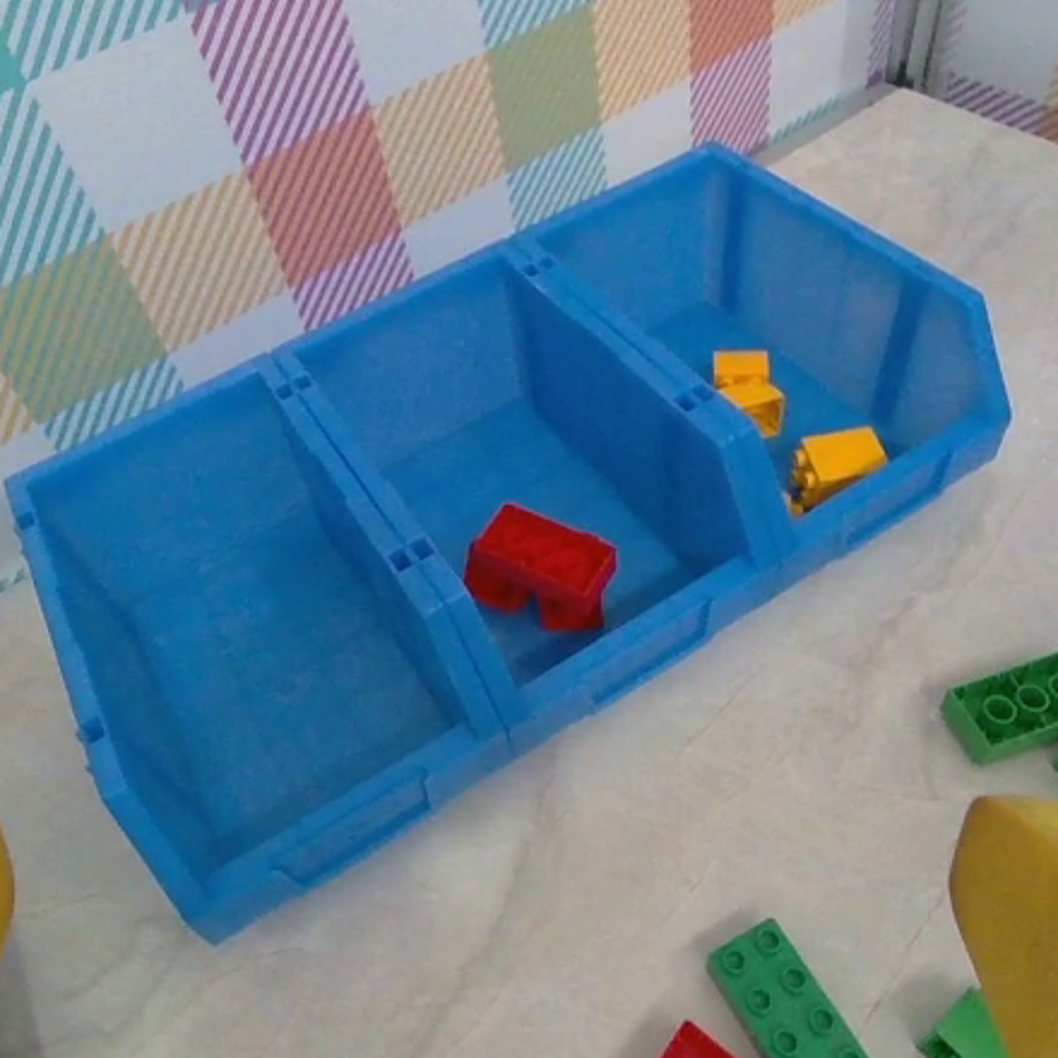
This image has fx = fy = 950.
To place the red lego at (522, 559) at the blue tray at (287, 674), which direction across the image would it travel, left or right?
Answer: left
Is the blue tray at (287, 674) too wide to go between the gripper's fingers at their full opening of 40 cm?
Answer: No.
